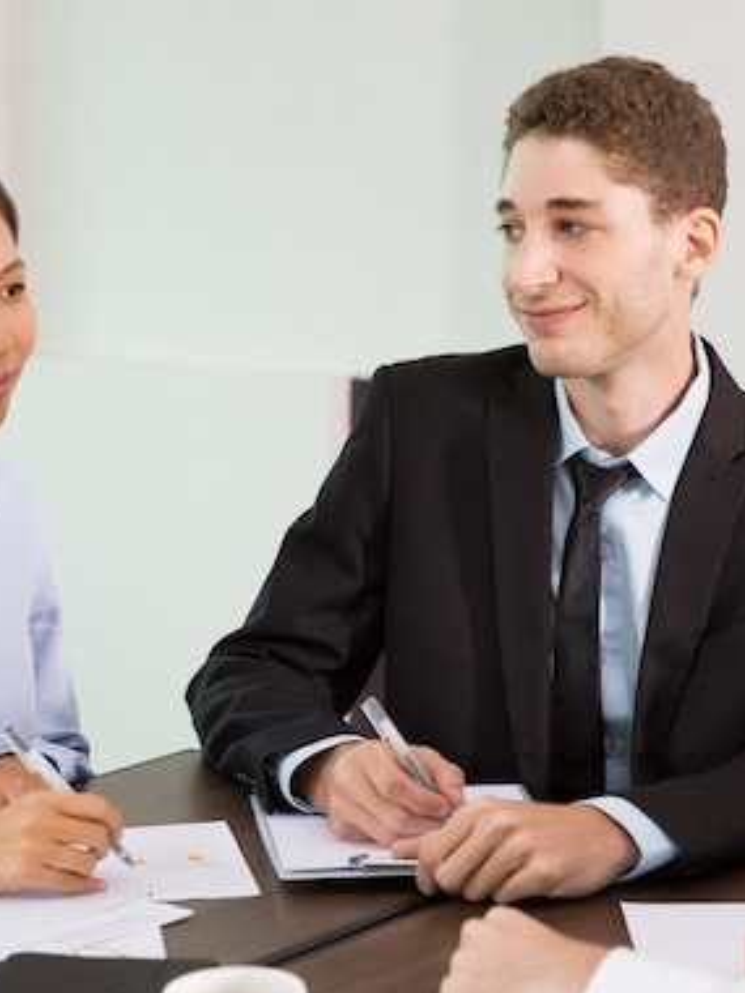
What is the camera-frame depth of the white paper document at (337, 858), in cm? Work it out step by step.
Edge pixels: (253, 813), (530, 798)
Physical size across the view ≈ 25.9 cm
Size in the image = √((530 − 253)² + (813 − 798)²) = 277 px
Focal length ≈ 1900 px
Depth = focal length × physical size ÷ size in the image = 1900 × 25.9 ÷ 277 = 177.7 cm
